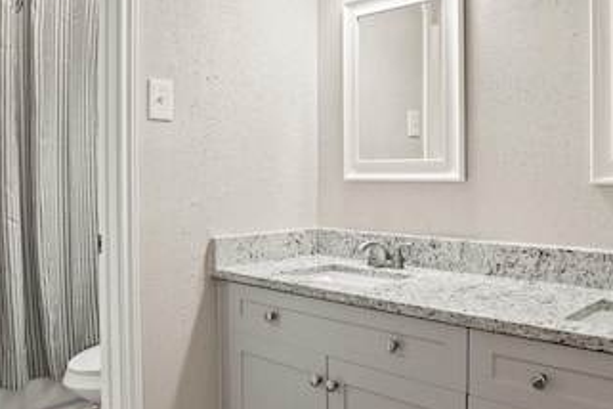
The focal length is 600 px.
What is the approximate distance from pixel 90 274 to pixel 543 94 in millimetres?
2311

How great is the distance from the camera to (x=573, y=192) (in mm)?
1649

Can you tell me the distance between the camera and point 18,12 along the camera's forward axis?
2.85 meters

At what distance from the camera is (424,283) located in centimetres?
178

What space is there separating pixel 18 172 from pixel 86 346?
0.88 m

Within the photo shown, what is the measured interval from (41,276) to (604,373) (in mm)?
2480

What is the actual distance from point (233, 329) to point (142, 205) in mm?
509

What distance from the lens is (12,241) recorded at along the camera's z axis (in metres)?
2.82

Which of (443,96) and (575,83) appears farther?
(443,96)

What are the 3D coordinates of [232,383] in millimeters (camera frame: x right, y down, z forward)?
(-229, 585, 2094)

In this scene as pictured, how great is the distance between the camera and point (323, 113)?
2.40 meters

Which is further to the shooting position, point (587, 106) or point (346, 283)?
point (346, 283)

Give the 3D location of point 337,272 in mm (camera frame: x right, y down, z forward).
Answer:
(118, 233, 2119)

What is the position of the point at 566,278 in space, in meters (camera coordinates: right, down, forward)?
(0.76, 0.22, 1.66)

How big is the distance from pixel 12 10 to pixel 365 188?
70.1 inches

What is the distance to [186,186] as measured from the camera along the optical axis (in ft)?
6.70

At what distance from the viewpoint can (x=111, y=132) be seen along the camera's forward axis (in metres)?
1.88

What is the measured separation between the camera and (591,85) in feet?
5.14

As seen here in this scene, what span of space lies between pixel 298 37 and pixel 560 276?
4.38 ft

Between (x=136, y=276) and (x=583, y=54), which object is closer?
(x=583, y=54)

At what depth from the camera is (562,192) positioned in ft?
5.49
